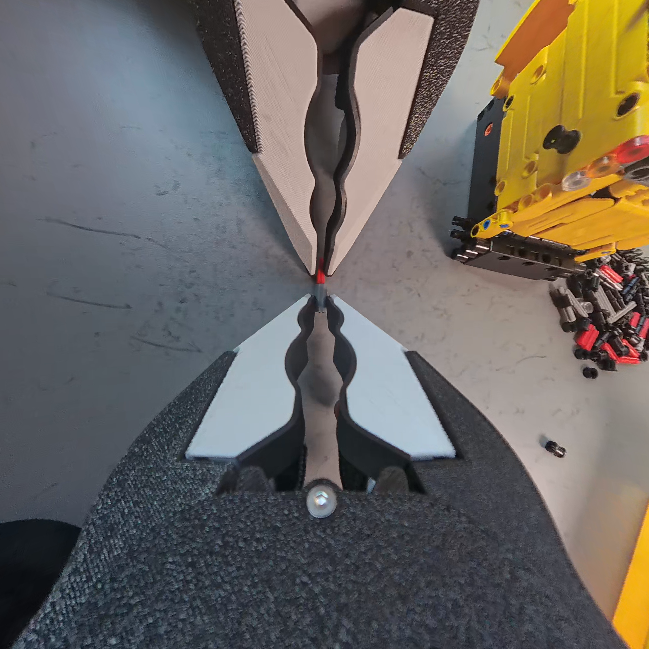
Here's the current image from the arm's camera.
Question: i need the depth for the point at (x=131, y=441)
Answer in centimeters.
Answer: Somewhere near 13.4 centimeters.

